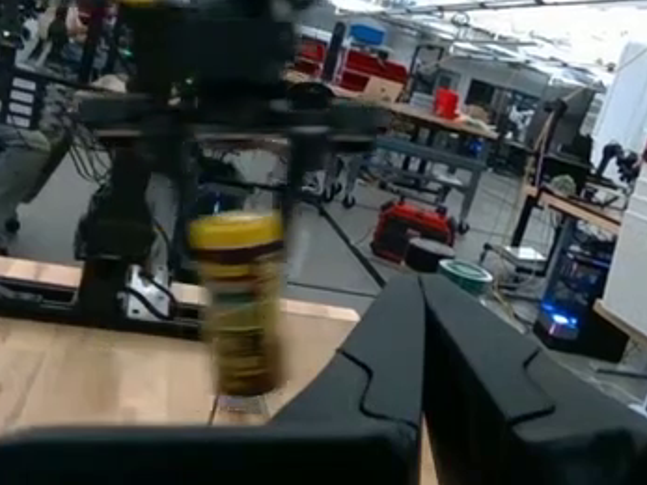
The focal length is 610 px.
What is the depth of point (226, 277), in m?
0.35
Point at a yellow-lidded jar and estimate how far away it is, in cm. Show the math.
Location: (235, 237)
Opposite edges: (236, 211), (236, 396)
Span in the image = 396 - 211 = 185 px
Real span: about 11.3 cm
Depth = focal length * real span / span in the image = 610 * 11.3 / 185 = 37.3 cm
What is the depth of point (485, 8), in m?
5.25
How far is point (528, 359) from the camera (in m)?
0.07
